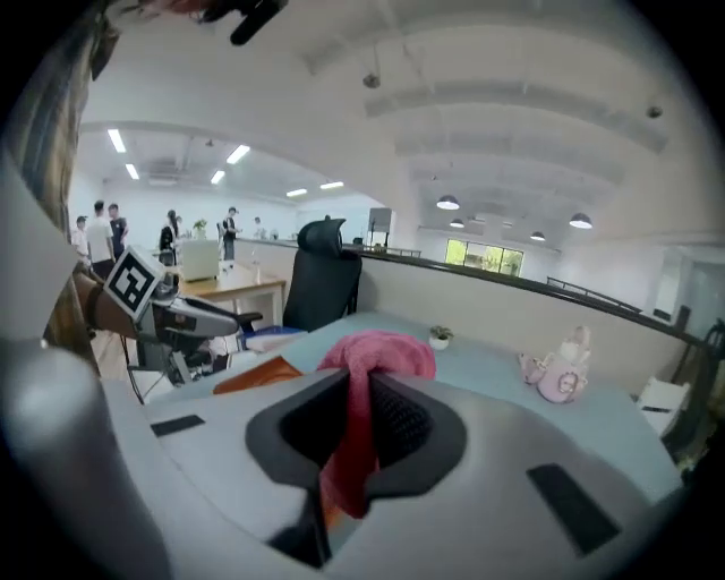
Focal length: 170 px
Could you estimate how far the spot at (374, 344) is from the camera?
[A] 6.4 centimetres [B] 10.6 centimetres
B
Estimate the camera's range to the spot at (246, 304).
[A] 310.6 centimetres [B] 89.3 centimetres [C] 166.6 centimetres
C
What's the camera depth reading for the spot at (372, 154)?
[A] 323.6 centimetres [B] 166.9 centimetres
A
